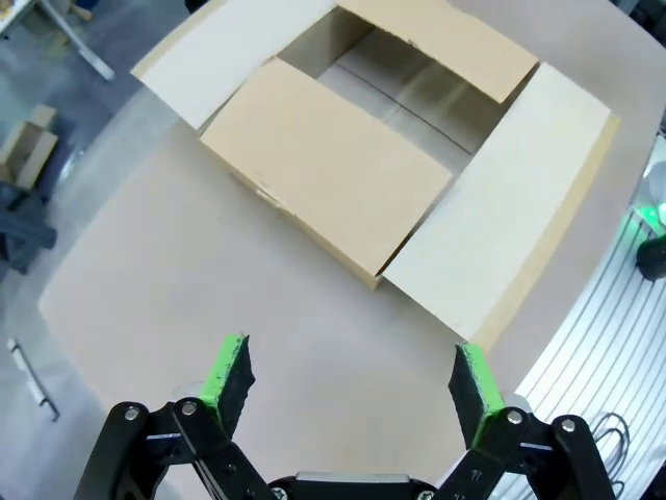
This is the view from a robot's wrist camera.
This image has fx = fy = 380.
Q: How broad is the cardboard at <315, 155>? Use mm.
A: approx. 127 mm
